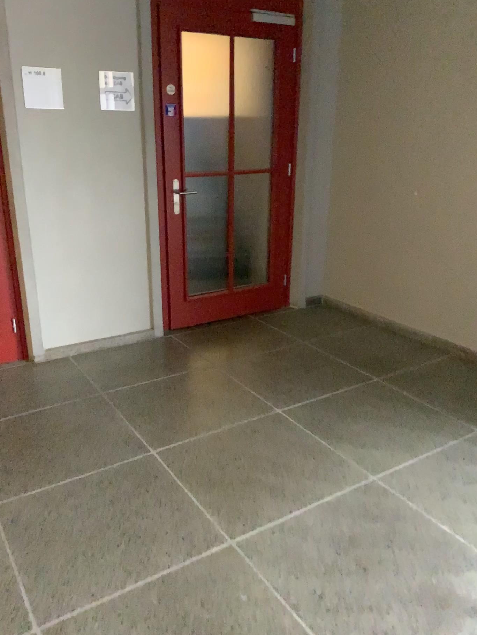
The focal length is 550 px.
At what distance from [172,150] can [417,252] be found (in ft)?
5.89

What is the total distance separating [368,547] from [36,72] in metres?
2.88

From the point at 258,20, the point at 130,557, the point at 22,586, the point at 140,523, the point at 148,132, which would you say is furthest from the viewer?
the point at 258,20

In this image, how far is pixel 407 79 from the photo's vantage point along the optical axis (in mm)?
3572

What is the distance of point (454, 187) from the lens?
11.2ft

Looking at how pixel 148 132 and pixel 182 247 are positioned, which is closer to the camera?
pixel 148 132

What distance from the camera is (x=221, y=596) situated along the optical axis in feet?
5.80

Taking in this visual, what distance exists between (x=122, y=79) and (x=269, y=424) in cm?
220

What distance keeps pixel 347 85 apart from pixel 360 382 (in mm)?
2233

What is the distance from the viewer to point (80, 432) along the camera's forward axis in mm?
2682

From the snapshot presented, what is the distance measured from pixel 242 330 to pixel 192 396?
107 cm

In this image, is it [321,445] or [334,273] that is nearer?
[321,445]

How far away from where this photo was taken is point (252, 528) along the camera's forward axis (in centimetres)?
206

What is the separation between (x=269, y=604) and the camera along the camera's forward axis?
174 centimetres

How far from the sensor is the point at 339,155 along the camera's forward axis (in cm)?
423

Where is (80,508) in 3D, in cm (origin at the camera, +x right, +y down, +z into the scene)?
(-62, 75, 216)

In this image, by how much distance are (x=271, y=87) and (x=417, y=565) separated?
10.9ft

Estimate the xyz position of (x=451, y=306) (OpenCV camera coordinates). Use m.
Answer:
(1.39, -0.07, 3.60)

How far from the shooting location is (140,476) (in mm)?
2356

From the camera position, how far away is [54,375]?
330 cm

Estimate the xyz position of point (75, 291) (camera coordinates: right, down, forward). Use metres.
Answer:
(-1.04, -0.17, 3.50)

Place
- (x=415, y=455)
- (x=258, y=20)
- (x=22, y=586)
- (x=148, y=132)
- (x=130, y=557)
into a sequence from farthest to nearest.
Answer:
(x=258, y=20) > (x=148, y=132) > (x=415, y=455) > (x=130, y=557) > (x=22, y=586)

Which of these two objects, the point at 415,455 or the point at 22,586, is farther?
the point at 415,455
